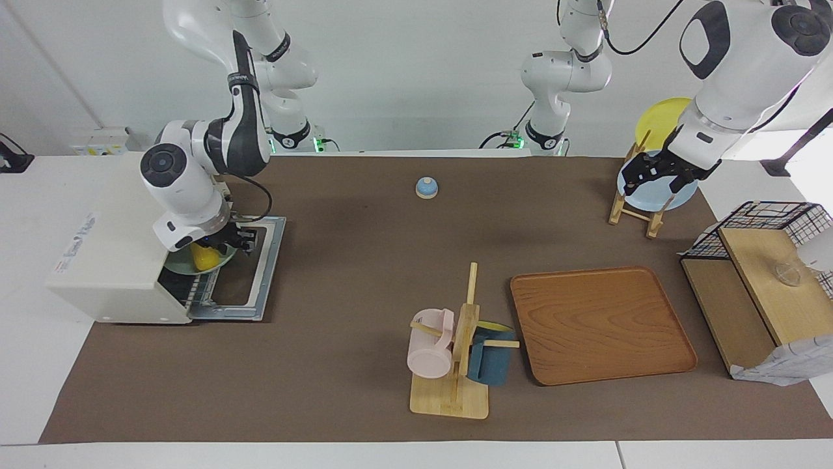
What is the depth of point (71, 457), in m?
0.76
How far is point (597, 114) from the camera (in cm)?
191.8
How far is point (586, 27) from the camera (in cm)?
99.5
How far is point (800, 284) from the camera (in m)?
0.82
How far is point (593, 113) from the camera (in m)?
1.91
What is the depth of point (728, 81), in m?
0.53
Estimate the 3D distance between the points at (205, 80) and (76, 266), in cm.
117.8
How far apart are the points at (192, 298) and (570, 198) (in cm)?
101.0
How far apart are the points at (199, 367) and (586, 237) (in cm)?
98.6
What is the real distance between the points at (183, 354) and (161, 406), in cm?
10.7
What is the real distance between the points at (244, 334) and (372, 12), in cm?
122.3
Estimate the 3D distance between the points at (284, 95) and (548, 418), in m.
1.10
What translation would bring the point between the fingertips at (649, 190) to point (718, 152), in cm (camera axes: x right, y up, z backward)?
-2.5, 3.1, 21.0
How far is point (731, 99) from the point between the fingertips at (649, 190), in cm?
26.0
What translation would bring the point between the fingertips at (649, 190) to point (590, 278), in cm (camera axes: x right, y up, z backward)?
-1.8, -19.4, -22.3
